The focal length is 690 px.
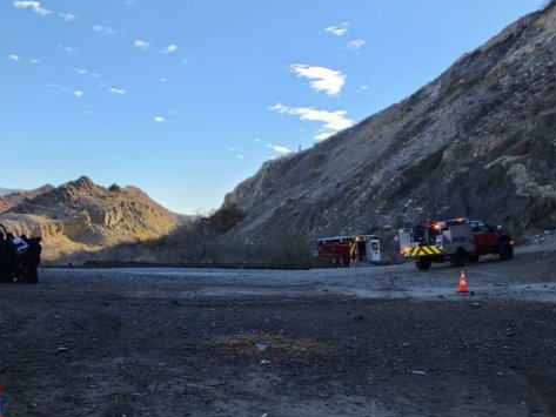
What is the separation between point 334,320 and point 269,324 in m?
1.48

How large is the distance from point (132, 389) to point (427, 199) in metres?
34.7

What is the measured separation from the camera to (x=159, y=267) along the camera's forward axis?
36955 mm

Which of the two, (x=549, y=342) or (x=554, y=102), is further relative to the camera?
(x=554, y=102)

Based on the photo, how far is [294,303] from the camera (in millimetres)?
17373

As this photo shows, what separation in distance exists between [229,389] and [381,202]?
37923 mm

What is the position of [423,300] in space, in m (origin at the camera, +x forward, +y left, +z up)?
(17.83, -3.74, -2.34)

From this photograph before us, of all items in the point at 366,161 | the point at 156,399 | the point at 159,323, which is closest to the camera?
the point at 156,399

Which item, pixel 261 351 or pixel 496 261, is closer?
pixel 261 351

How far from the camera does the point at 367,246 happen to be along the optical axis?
37.3 m

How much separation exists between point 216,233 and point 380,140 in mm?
22276

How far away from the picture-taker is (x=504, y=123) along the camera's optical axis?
39524 millimetres

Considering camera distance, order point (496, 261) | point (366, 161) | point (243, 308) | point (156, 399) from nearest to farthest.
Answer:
1. point (156, 399)
2. point (243, 308)
3. point (496, 261)
4. point (366, 161)

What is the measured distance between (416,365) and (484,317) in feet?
15.8

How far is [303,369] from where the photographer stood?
30.3 feet

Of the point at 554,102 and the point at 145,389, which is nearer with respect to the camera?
the point at 145,389

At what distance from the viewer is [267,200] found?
240ft

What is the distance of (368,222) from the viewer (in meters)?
44.7

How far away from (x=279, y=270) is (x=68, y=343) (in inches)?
930

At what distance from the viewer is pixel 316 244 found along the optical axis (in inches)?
1820

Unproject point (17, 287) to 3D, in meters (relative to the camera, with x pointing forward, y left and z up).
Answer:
(21.34, 8.12, -2.44)

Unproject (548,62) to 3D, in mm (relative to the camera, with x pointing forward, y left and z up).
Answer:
(41312, -16332, 8828)

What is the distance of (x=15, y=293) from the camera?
1914 centimetres
